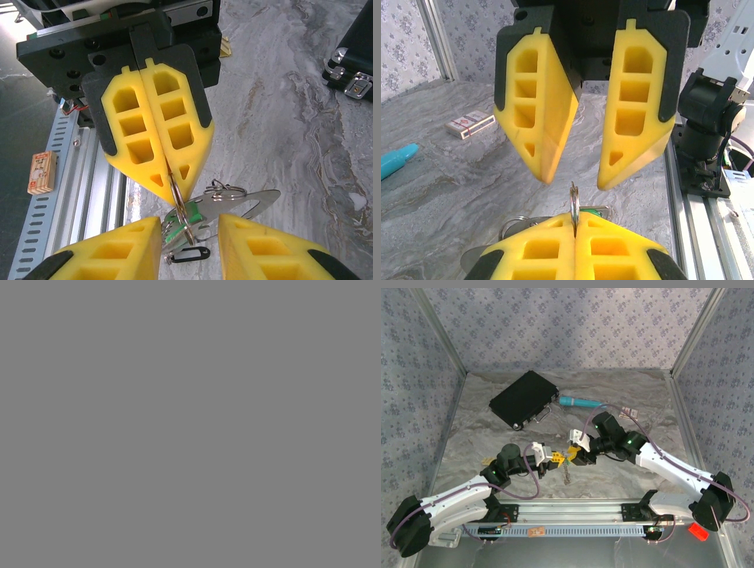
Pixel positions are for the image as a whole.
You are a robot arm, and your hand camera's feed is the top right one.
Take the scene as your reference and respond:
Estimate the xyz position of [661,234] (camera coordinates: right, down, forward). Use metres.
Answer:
(0.117, 0.122, 0.294)

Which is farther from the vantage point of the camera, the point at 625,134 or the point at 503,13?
the point at 503,13

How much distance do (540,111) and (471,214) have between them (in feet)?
0.93

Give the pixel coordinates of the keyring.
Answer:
(573, 201)

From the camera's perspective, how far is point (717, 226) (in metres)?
0.30

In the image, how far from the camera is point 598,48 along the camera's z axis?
0.417ft

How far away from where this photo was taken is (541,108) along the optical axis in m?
0.10

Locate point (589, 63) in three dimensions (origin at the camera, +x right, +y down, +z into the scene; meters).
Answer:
(0.012, -0.046, 0.139)

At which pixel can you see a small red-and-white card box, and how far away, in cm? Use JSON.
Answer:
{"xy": [470, 123], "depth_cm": 48.4}

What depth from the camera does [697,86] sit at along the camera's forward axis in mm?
340

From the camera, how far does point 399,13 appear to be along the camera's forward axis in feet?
2.10

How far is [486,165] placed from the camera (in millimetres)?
406

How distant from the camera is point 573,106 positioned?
0.450 feet

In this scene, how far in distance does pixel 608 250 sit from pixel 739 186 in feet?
1.28

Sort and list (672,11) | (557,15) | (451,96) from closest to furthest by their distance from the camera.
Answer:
(672,11) → (557,15) → (451,96)

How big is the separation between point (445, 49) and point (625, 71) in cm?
86.6

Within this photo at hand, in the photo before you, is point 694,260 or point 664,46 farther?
point 694,260

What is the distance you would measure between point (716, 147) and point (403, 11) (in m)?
0.86

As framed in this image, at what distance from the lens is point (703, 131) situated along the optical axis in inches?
14.39
